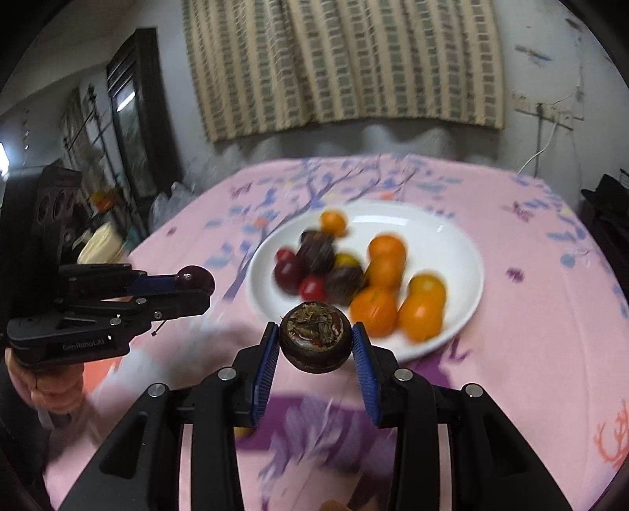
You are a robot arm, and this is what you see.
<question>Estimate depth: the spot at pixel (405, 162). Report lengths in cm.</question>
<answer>I'd say 50.6 centimeters.</answer>
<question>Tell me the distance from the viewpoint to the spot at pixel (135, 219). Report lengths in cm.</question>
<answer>The depth is 163.7 centimeters.</answer>
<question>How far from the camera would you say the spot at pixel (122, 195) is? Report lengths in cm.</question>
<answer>I'd say 157.8 centimeters.</answer>
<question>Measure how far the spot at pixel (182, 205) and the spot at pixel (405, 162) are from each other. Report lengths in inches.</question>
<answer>approx 44.4 inches</answer>
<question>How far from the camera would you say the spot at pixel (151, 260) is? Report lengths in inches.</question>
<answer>The depth is 15.2 inches.</answer>
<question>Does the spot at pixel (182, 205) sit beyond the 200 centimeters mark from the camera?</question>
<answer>no</answer>
